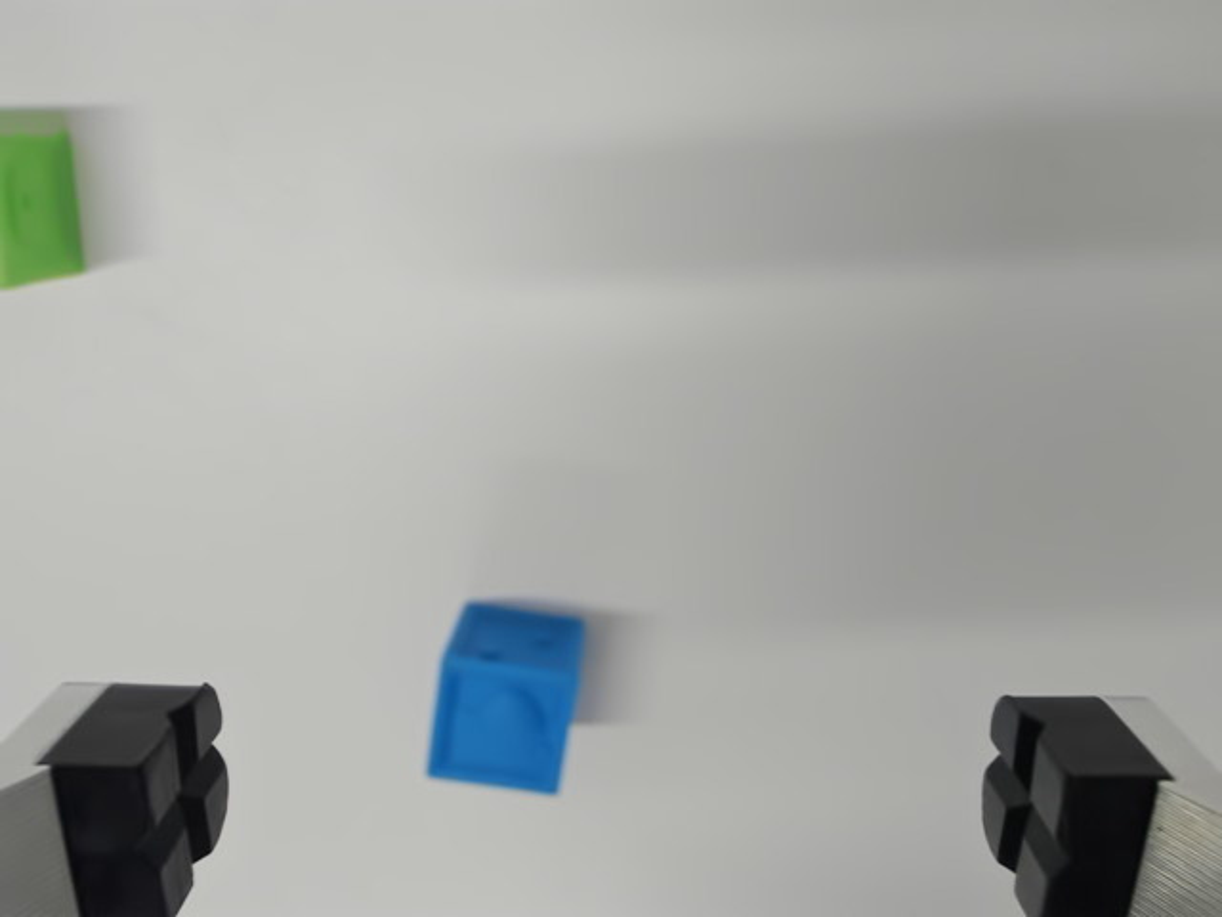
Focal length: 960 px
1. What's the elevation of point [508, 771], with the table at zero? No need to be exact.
2 inches.
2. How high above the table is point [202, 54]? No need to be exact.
0 inches.
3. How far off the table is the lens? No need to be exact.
15 inches.
